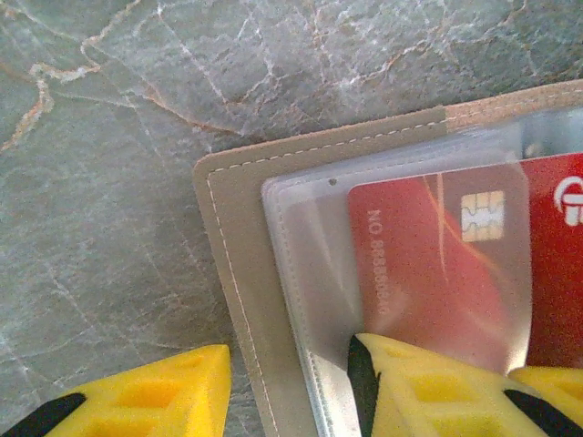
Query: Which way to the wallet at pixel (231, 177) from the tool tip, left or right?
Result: left
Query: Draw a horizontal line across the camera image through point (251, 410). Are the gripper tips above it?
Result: yes
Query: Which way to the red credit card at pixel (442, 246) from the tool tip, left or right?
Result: right
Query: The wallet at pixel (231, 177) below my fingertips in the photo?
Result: no
